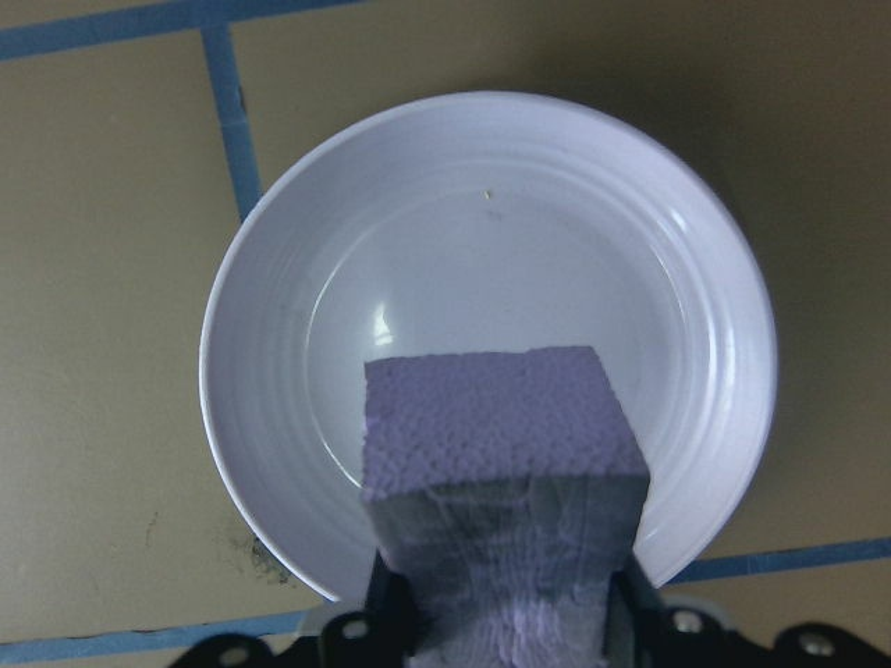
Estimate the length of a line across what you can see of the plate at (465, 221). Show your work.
Real size ≈ 19.7 cm
Opposite edges: (201, 356), (772, 327)
Size in pixels = √((772 − 201)² + (356 − 327)²) = 572 px
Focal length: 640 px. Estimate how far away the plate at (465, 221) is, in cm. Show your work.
Distance = focal length × real size ÷ size in pixels = 640 × 19.7 ÷ 572 = 22.0 cm
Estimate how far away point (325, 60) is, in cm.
22.5
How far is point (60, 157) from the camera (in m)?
0.233
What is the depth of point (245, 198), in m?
0.236
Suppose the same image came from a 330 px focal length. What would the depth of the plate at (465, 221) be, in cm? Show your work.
Distance = focal length × real size ÷ size in pixels = 330 × 19.7 ÷ 572 = 11.4 cm
